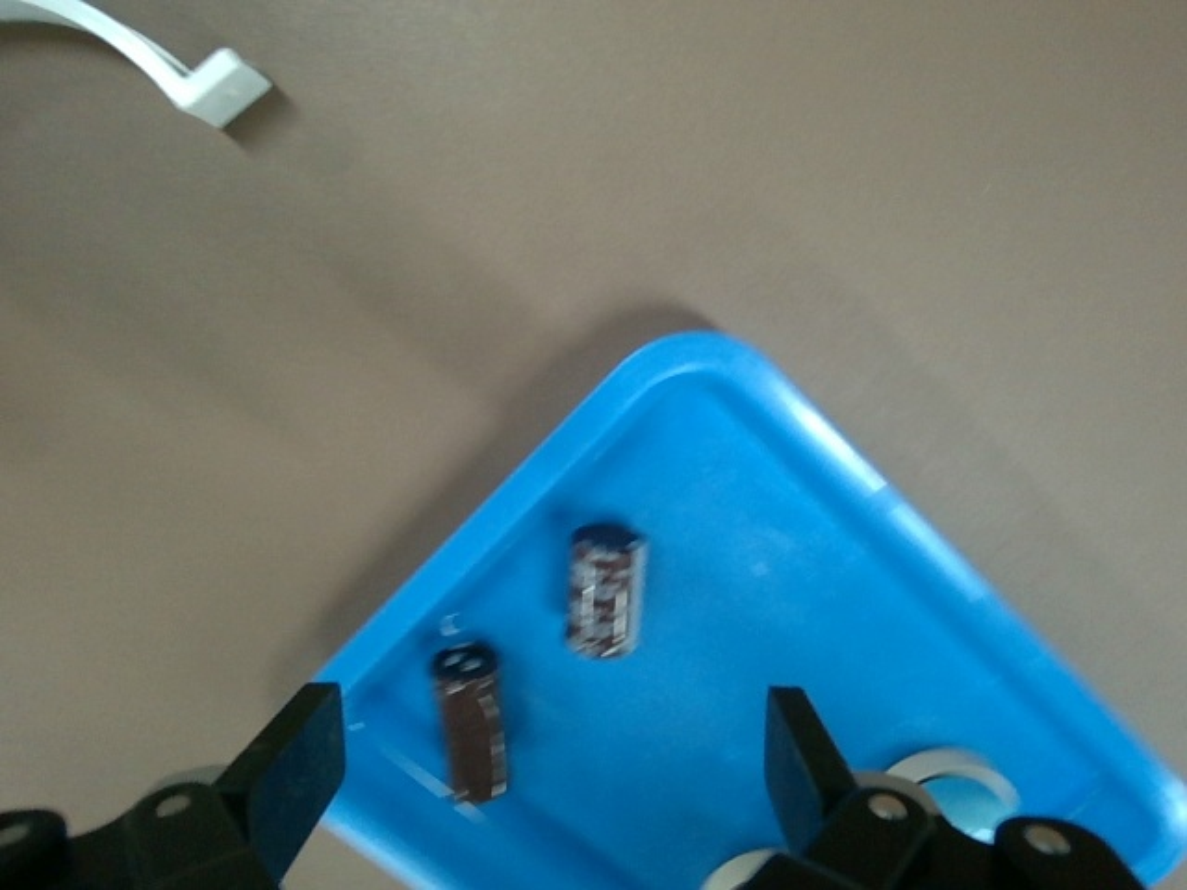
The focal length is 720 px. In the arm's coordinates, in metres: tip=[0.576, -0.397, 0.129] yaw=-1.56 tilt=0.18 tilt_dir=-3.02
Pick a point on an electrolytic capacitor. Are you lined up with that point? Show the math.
Electrolytic capacitor: at (607, 557)
Going straight down, the gripper lands at: (566, 520)
Offset right in the image ≈ 0.016 m
Offset up in the image ≈ -0.004 m
Image right, in the arm's axes = (cos(yaw), sin(yaw)) = (cos(-1.56), sin(-1.56)) = (0.011, -1.000)
Image up, in the arm's axes = (-sin(yaw), cos(yaw)) = (1.000, 0.011)
Move = offset right · image right + offset up · image up = 0.016 · (0.011, -1.000) + (-0.004) · (1.000, 0.011) = (-0.004, -0.016) m
Target = tip + move = (0.576, -0.397) + (-0.004, -0.016) = (0.572, -0.413) m
Length of the move = √((-0.004)² + (-0.016)²) = 0.016 m
Lined up (within 0.02 m)? 0.016 < 0.02, so yes
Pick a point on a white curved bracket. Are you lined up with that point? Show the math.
White curved bracket: at (225, 84)
Going straight down, the gripper lands at: (566, 520)
Offset right in the image ≈ -0.104 m
Offset up in the image ≈ 0.160 m
Image right, in the arm's axes = (cos(yaw), sin(yaw)) = (cos(-1.56), sin(-1.56)) = (0.011, -1.000)
Image up, in the arm's axes = (-sin(yaw), cos(yaw)) = (1.000, 0.011)
Move = offset right · image right + offset up · image up = -0.104 · (0.011, -1.000) + 0.160 · (1.000, 0.011) = (0.159, 0.106) m
Target = tip + move = (0.576, -0.397) + (0.159, 0.106) = (0.735, -0.291) m
Length of the move = √(0.159² + 0.106²) = 0.191 m
Lined up (within 0.02 m)? 0.191 ≥ 0.02, so no
